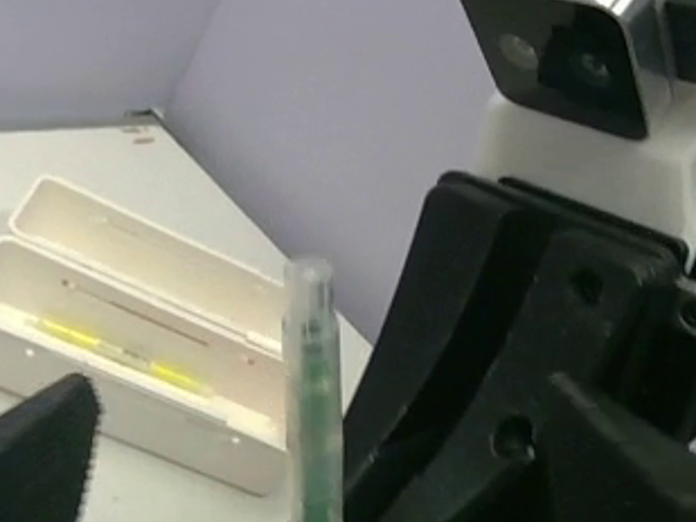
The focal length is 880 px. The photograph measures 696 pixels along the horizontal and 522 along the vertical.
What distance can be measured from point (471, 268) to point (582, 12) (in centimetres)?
5.6

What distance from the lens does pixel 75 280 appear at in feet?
2.180

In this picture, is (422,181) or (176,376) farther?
(422,181)

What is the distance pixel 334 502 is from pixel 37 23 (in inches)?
31.36

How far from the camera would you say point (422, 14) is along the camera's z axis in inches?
34.06

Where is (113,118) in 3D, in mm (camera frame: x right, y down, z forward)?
(-267, -163, 1012)

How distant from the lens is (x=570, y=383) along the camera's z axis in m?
0.140

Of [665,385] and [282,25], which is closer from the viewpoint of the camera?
[665,385]

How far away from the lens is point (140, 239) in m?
0.757

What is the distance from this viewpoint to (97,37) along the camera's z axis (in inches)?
36.05

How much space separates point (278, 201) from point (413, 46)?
0.786ft

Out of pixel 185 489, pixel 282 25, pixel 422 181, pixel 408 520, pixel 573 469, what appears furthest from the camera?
pixel 282 25

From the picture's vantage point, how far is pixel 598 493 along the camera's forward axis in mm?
113

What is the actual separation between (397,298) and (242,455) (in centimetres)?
46.4

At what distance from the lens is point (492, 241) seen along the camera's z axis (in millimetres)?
186

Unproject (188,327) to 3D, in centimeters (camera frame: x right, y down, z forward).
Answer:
(-12.4, 5.2, 68.4)

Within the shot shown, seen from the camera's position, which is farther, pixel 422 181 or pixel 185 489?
pixel 422 181

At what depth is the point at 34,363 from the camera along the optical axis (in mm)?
594

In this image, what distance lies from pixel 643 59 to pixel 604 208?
0.038m

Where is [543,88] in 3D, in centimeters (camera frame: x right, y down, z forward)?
(4.3, -3.7, 19.1)

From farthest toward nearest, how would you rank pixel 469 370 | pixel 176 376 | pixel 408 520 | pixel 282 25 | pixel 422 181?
pixel 282 25, pixel 422 181, pixel 176 376, pixel 469 370, pixel 408 520

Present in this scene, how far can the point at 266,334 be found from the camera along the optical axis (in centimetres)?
80.5

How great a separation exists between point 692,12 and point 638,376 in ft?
0.238
